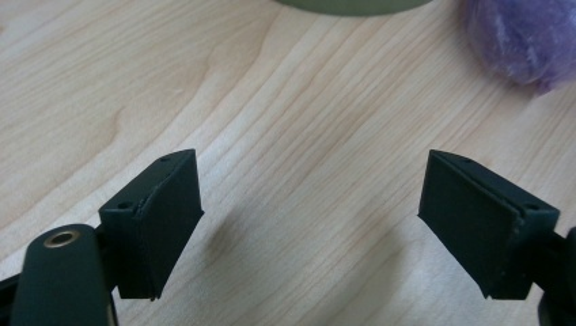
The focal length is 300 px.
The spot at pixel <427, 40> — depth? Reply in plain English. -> I'd estimate 16.2 centimeters.
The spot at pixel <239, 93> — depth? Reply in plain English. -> I'd estimate 14.5 centimeters.
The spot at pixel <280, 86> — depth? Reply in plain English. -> I'd estimate 14.7 centimeters.
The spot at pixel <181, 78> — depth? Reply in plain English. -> I'd estimate 14.8 centimeters.
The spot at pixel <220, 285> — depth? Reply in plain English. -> I'd estimate 10.6 centimeters.
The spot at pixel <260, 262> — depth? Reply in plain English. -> I'd estimate 11.0 centimeters.
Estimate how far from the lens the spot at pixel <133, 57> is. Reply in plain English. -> Depth: 15.3 centimeters.
